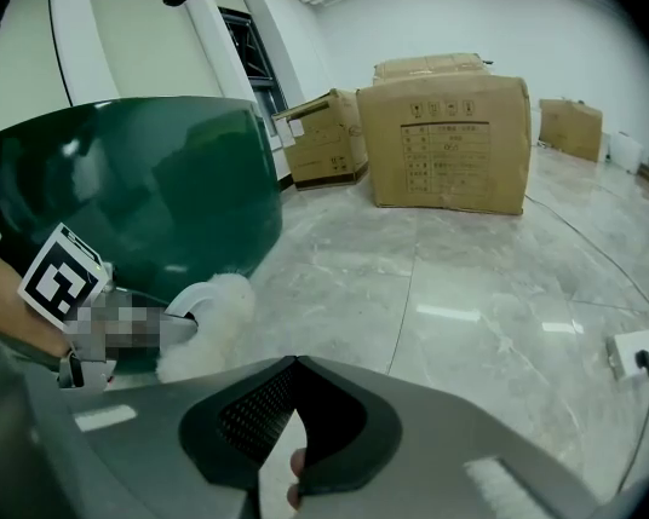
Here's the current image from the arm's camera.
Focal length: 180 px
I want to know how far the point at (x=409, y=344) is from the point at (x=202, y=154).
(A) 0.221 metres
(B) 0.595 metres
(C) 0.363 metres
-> B
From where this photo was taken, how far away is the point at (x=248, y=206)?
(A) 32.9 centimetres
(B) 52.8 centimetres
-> B
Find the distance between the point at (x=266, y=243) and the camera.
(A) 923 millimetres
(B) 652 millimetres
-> B
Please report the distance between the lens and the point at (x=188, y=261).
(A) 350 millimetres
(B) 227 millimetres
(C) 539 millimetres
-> A
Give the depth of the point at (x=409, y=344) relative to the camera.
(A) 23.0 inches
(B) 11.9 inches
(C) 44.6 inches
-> B
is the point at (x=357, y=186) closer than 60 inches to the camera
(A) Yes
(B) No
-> A
